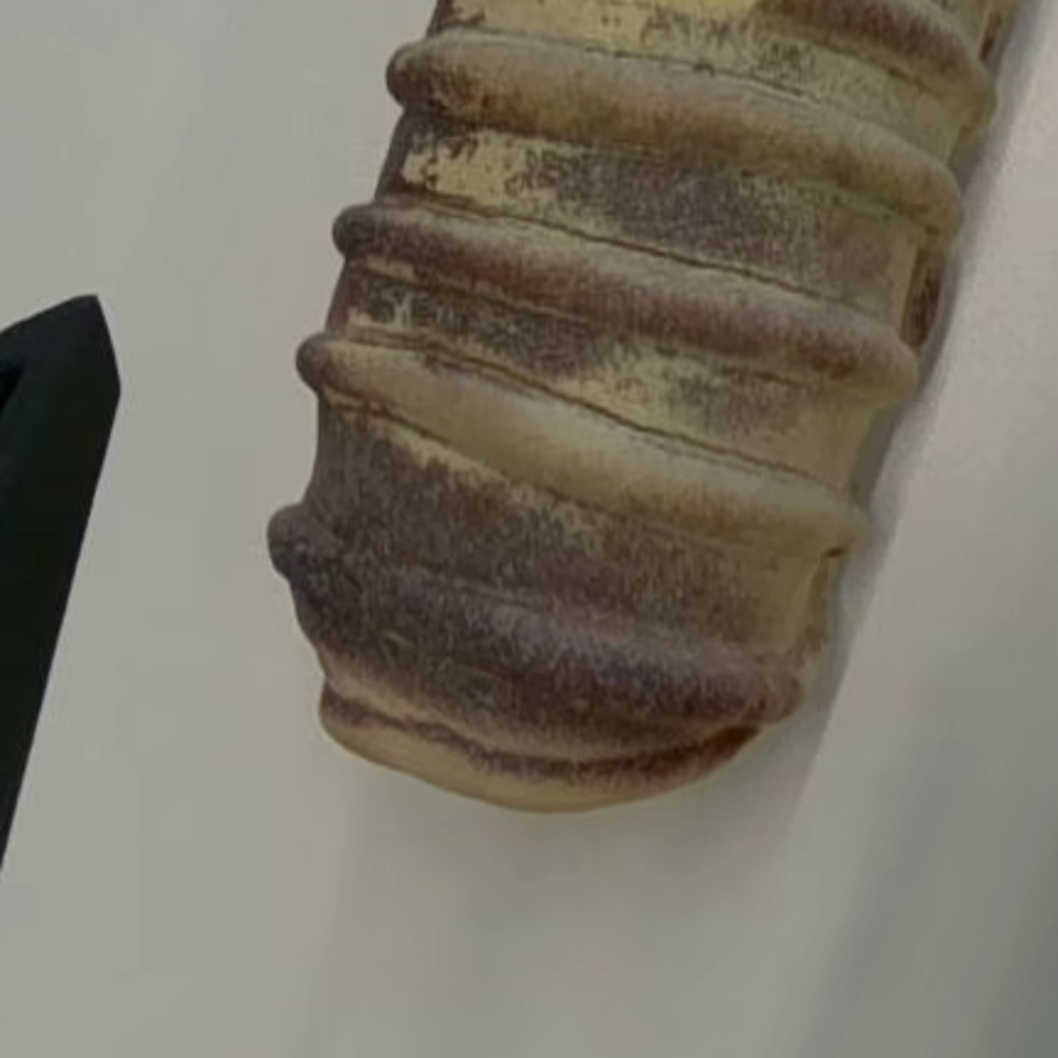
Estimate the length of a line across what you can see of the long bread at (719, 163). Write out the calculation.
True size ≈ 6.7 cm
Edges: (394, 57), (955, 241)
Size in the image = √((955 - 394)² + (241 - 57)²) = 590 px
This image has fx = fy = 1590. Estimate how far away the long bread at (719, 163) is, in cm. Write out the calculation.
Depth = focal length · true size / size in the image = 1590 · 6.7 / 590 = 18.1 cm
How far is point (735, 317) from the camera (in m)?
0.161
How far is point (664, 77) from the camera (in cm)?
16.2
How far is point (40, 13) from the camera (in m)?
0.238
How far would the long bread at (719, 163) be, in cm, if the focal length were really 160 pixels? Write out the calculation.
Depth = focal length · true size / size in the image = 160 · 6.7 / 590 = 1.8 cm
